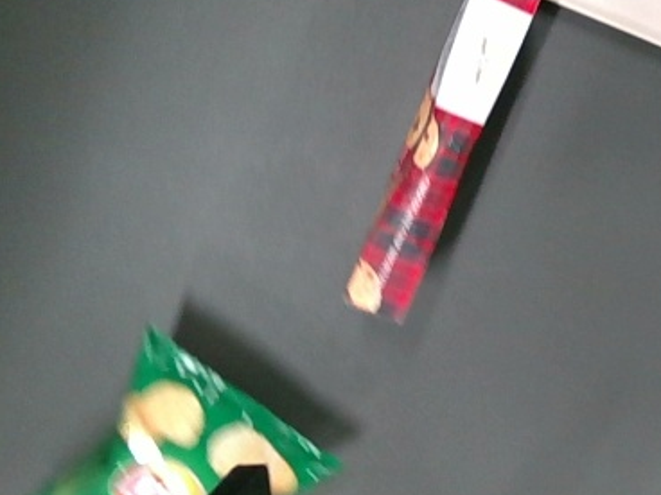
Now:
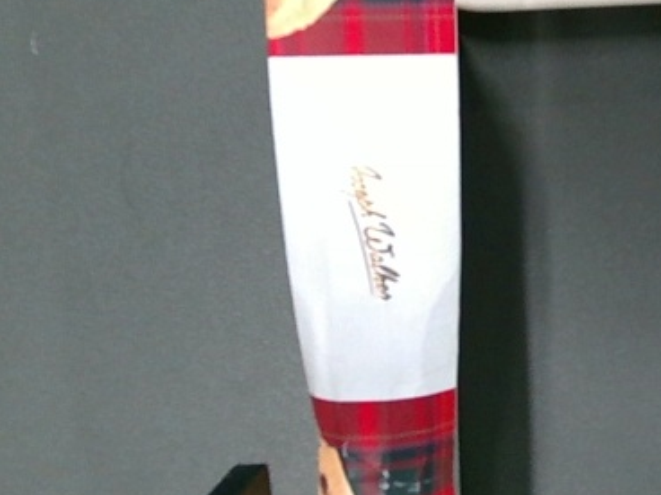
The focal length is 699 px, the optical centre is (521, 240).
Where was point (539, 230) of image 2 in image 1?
[524, 97]
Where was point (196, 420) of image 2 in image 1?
[340, 113]
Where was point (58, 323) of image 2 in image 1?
[300, 43]
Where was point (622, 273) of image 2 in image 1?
[550, 130]
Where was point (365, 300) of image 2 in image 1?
[469, 81]
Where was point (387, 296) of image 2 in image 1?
[476, 83]
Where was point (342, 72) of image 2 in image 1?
[495, 5]
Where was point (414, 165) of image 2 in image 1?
[503, 45]
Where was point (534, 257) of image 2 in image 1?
[516, 107]
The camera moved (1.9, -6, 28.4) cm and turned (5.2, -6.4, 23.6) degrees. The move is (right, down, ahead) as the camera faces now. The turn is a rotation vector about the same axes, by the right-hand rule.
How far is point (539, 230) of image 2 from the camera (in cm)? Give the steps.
In image 1: (524, 97)
Lens distortion: small
Corrected for the turn = (524, 97) rotated by (-5.2, 6.4, -23.6) degrees = (555, 155)
Parallax in y = 155 - 230 = -75 px
Pixels from centre = 155 - 240 = -85 px
Depth = (focal length × move down - pixels from centre × move ahead) / parallax = (699 × (-6) - (-85) × 28.4) / (-75) = (-4194 - (-2414)) / (-75) = -1780 / (-75) = 23.7 cm
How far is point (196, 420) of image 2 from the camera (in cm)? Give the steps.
In image 1: (340, 113)
Lens distortion: small
Corrected for the turn = (340, 113) rotated by (-5.2, 6.4, -23.6) degrees = (399, 243)
Parallax in x = 399 - 196 = 203 px
Pixels from centre = 399 - 521 = -122 px
Depth = (focal length × move right - pixels from centre × move ahead) / parallax = (699 × 1.9 - (-122) × 28.4) / 203 = (1328.1 - (-3464.8)) / 203 = 4792.9 / 203 = 23.6 cm
